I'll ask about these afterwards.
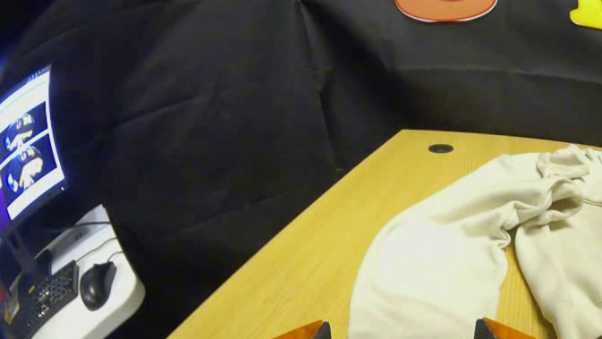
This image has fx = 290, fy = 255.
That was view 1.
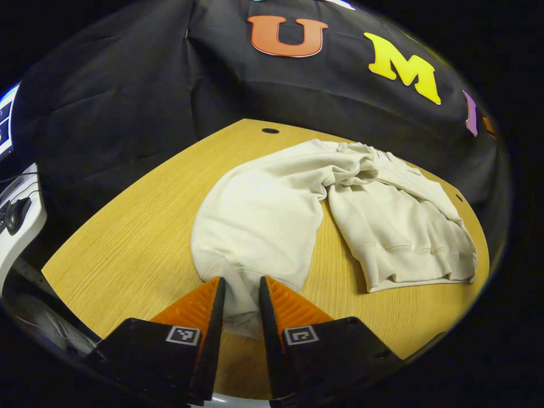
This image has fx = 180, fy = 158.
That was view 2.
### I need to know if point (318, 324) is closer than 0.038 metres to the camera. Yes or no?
no

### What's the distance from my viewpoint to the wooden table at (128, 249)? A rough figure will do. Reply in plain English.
Estimated at 0.14 metres.

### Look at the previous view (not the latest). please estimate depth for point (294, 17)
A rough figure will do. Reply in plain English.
Estimated at 0.73 metres.

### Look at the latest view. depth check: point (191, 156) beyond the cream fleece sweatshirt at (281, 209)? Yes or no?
yes

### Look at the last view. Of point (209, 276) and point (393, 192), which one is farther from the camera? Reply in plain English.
Point (393, 192) is further away.

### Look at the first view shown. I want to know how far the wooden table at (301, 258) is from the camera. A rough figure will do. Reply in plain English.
0.31 metres from the camera.

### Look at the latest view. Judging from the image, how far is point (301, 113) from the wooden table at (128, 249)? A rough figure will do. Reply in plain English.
Around 0.68 metres.

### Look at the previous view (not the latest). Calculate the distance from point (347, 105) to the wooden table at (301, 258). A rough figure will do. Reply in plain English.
About 0.62 metres, straight-line.

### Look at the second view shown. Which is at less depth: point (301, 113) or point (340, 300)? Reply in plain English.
Point (340, 300) is nearer the lens.

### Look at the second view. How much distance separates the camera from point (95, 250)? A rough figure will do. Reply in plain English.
Looks like 0.13 metres.

